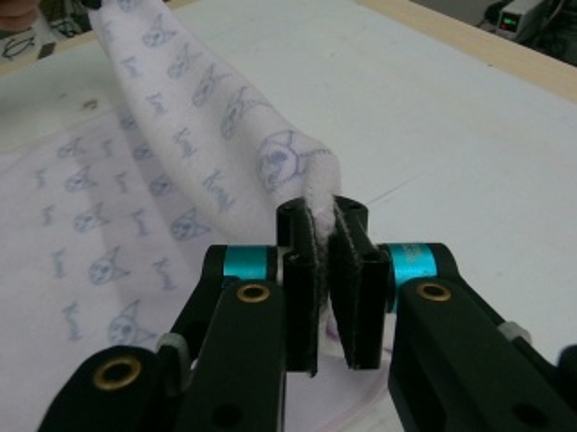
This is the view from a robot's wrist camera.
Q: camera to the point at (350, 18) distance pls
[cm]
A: Approx. 45.3 centimetres.
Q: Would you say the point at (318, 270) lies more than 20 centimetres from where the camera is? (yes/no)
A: No.
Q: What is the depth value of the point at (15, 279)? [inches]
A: Approx. 10.5 inches.
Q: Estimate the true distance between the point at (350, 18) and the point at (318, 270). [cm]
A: Approx. 44.5 centimetres.
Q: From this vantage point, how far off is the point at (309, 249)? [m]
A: Approx. 0.086 metres.
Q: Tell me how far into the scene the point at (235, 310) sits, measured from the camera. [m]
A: Approx. 0.065 metres.
